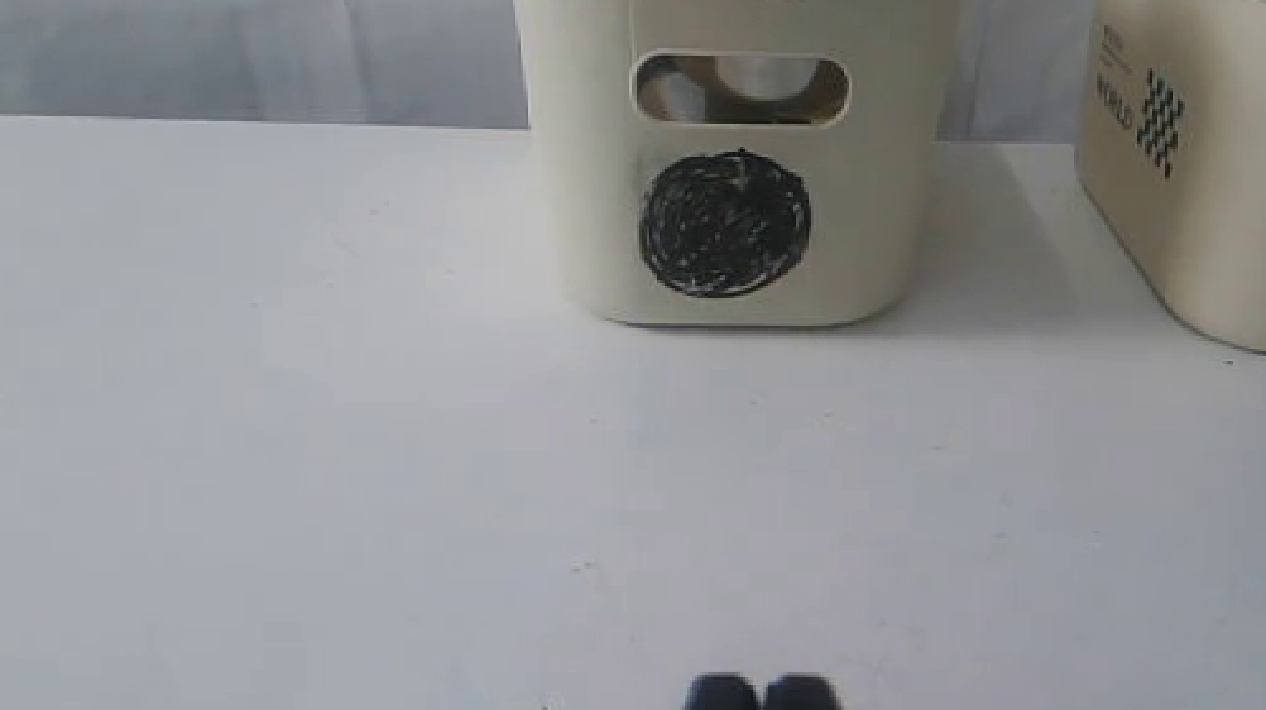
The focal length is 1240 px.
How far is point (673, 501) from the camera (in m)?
0.421
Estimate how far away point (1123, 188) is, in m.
0.582
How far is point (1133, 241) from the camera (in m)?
0.571
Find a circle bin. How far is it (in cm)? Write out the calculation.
Location: (688, 218)
Edges: (529, 104), (941, 104)
Apparent size = 941 - 529 = 412 px
Actual size ≈ 15.5 cm
Distance = focal length · actual size / apparent size = 1240 · 15.5 / 412 = 46.7 cm
